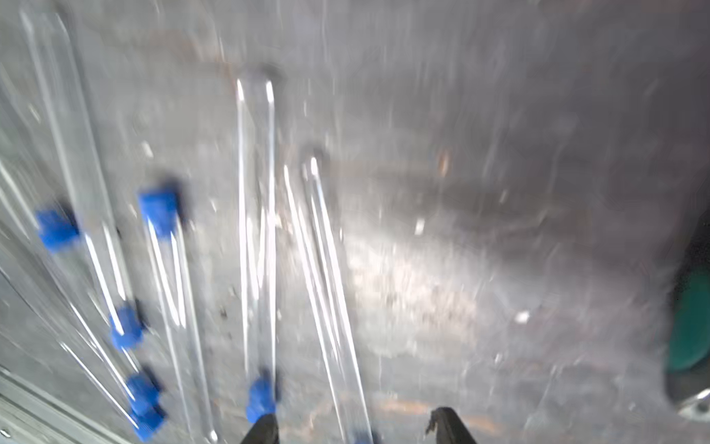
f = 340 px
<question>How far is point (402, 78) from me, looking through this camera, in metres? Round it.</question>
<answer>0.13 m</answer>
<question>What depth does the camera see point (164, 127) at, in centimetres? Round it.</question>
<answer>16 cm</answer>
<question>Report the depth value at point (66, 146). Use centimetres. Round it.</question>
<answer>18 cm</answer>
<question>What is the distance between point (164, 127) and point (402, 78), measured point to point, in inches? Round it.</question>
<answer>4 in</answer>
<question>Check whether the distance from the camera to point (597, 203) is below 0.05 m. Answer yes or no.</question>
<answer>no</answer>
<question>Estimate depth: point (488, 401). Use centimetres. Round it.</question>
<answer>15 cm</answer>
